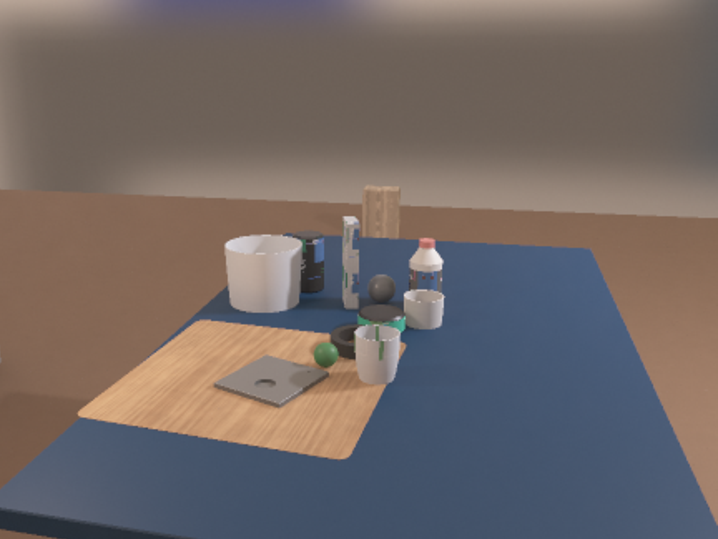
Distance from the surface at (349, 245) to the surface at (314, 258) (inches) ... 5.1
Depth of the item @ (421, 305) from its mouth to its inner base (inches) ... 2.0
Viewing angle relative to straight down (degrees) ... 74
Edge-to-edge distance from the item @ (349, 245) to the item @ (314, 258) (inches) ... 2.4
